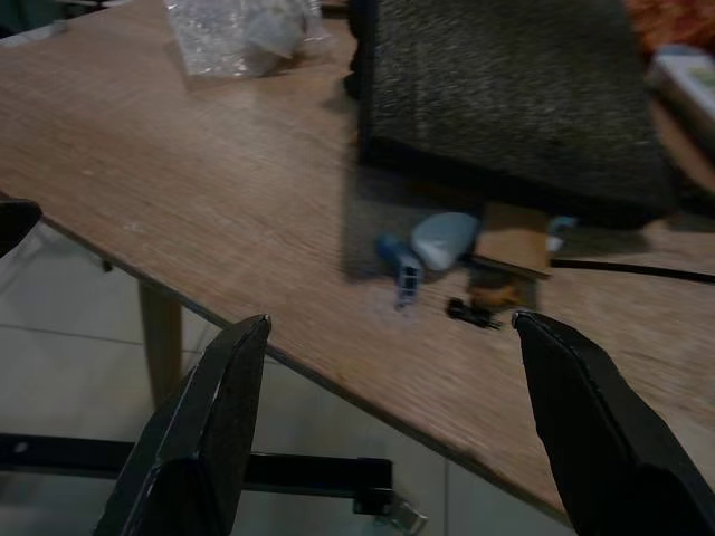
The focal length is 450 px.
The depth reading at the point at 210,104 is 25.1 cm.
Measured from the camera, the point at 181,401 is 7.4 cm away.
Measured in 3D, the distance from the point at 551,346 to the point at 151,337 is 50.5 cm.
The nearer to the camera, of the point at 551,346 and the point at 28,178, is the point at 551,346.
